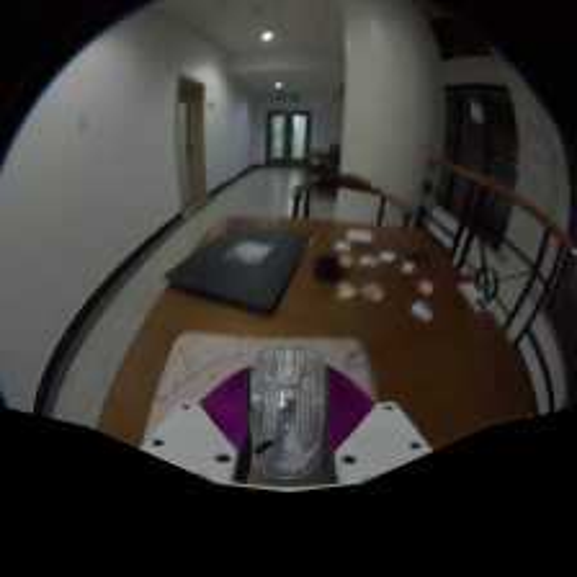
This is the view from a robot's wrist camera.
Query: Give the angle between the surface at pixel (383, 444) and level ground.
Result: Approx. 31°.
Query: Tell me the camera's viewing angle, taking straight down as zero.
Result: Approx. 52°.
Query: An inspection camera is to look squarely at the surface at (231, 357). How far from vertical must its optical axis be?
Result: Approx. 1°.
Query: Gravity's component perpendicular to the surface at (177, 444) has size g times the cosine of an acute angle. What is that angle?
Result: Approx. 32°.
